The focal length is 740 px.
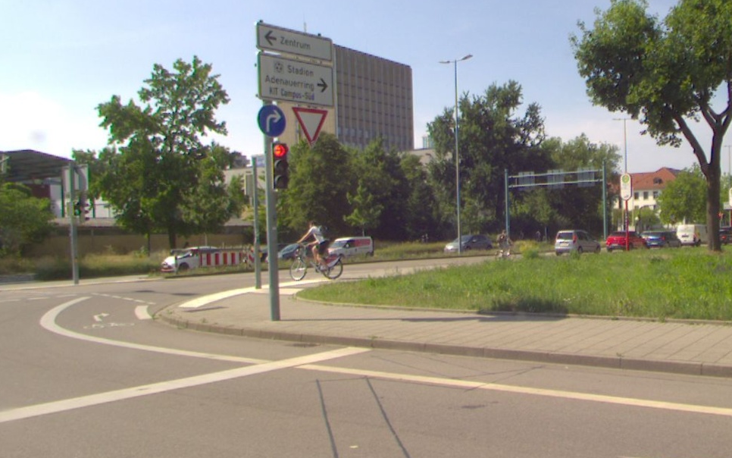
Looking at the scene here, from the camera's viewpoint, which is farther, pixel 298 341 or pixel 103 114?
pixel 103 114

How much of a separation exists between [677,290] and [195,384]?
7.99m

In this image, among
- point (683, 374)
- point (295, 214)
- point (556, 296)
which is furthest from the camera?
point (295, 214)

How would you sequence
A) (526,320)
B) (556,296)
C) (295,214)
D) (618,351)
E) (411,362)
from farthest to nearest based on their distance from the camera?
(295,214) → (556,296) → (526,320) → (411,362) → (618,351)

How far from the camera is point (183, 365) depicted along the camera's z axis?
33.2 ft

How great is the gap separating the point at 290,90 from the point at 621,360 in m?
8.15

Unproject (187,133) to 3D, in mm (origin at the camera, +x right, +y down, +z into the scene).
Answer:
(-13402, -7093, 61157)

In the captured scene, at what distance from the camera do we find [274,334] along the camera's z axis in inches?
505

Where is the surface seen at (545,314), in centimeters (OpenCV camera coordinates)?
(311, 142, 1255)

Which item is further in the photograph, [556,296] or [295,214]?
[295,214]

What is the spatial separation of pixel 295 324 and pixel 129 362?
3.50 m

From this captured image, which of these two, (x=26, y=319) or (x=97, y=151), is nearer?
(x=26, y=319)

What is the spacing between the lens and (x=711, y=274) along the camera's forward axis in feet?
53.2

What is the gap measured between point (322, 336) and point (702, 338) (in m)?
5.80

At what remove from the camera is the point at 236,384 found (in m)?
8.66

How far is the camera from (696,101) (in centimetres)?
2605

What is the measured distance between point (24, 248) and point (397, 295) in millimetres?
52113

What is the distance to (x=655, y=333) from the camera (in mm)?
10294

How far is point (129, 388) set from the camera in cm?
860

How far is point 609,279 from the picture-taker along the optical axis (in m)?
15.3

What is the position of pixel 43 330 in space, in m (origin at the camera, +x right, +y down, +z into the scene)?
(-5.77, 1.81, 14.83)

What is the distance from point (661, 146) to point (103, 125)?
43.3 meters

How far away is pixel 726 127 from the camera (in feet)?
84.3
